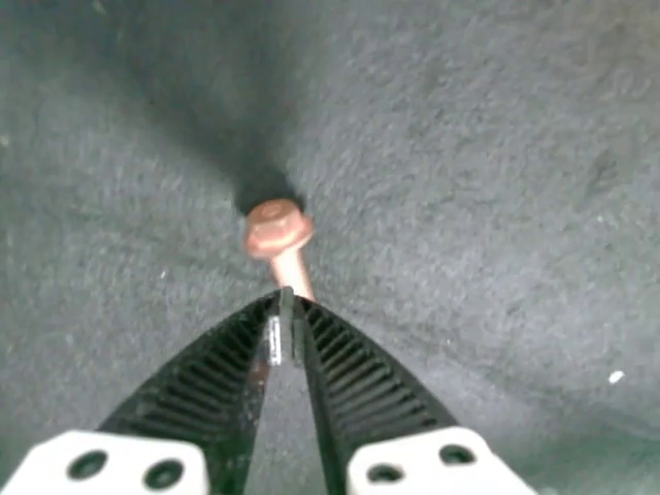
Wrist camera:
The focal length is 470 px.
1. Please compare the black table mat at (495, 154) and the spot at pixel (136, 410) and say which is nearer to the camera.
The spot at pixel (136, 410), by the look of it.
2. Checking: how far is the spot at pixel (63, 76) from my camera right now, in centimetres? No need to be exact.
The camera is 12 centimetres from the spot at pixel (63, 76).
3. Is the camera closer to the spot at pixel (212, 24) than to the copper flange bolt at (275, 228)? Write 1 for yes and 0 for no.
1
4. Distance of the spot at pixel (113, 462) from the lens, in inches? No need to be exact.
3 inches or so.
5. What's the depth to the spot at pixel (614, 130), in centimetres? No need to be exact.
It's roughly 12 centimetres from the lens.
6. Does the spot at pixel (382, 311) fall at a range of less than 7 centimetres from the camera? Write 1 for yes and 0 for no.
0
